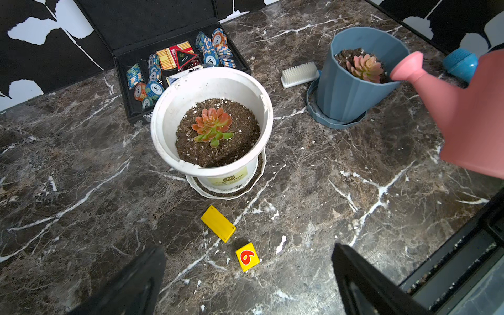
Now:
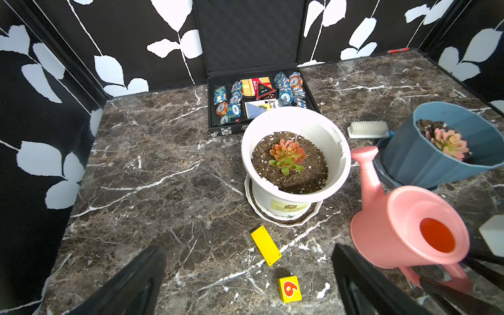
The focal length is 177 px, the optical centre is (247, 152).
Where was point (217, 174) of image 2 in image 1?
[153, 167]
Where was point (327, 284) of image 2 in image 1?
[283, 237]
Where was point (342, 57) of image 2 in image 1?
[266, 2]
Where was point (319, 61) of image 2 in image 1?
[242, 11]
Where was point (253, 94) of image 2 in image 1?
[174, 65]
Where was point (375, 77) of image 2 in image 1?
[301, 17]
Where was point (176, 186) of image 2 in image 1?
[107, 197]
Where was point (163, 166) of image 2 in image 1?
[85, 179]
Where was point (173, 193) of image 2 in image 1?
[105, 206]
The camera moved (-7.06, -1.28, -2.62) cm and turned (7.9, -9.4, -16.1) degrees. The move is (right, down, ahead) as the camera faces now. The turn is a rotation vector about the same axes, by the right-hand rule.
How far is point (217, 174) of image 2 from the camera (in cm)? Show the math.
In image 1: (153, 167)
Lens distortion: small
Without the rotation = (153, 167) rotated by (-7.9, 9.4, 16.1) degrees = (183, 168)
Parallax in x = 183 - 217 = -34 px
Pixels from centre = 183 - 247 = -64 px
Depth = (focal length × move right - pixels from centre × move ahead) / parallax = (177 × (-7.06) - (-64) × (-2.62)) / (-34) = (-1249.62 - 167.68) / (-34) = -1417.3 / (-34) = 41.7 cm
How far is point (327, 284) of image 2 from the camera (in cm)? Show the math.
In image 1: (283, 237)
Lens distortion: small, but non-square pixels can throw off triangulation
Depth by eye ≈ 29.9 cm
